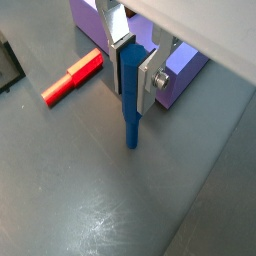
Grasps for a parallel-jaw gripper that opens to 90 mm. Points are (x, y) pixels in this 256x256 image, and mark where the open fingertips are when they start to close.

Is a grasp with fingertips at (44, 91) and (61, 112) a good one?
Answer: No

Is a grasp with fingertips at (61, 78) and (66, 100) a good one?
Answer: Yes

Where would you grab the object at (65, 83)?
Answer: [[64, 70], [84, 98]]

